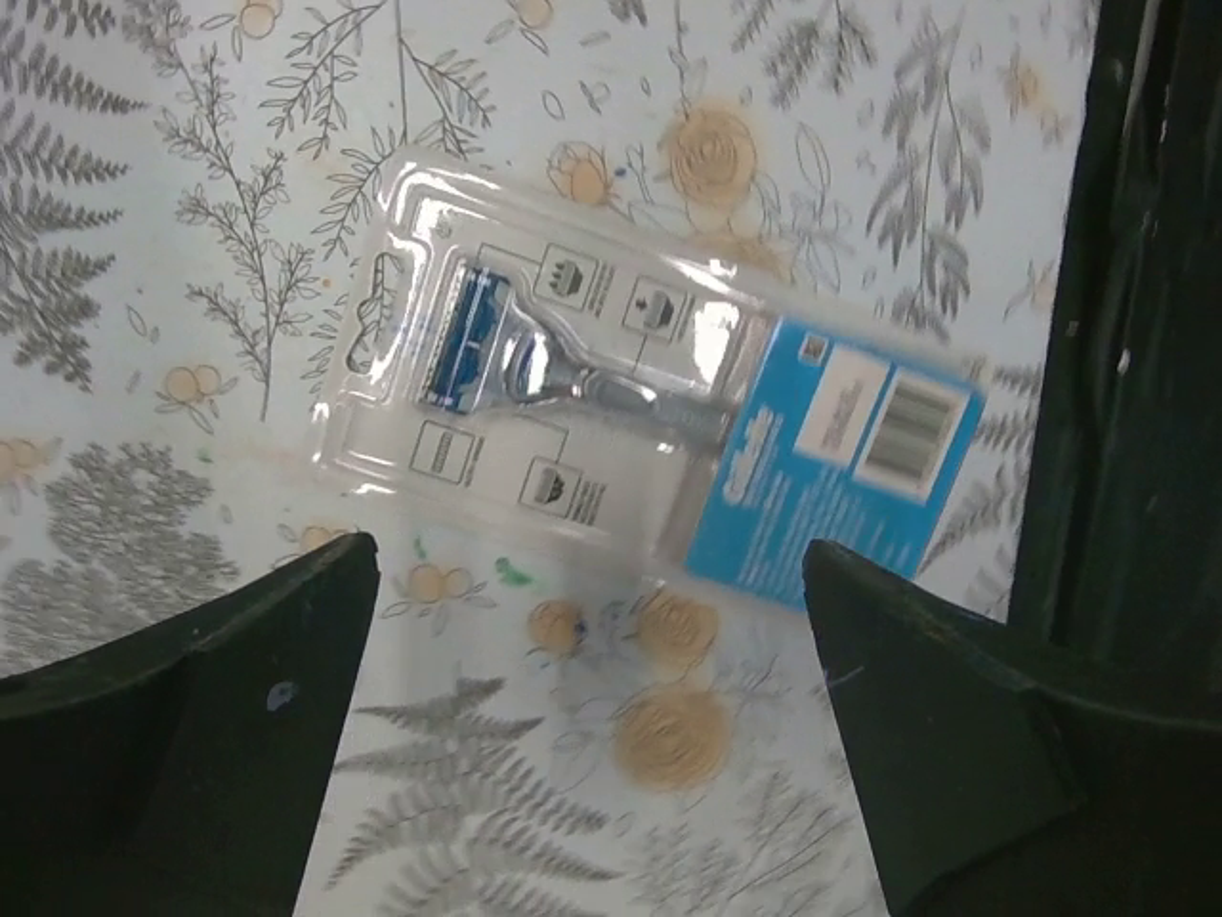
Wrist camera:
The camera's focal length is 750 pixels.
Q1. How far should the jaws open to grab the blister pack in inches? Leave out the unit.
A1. 3.8

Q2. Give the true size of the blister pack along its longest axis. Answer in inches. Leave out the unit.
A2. 7.4

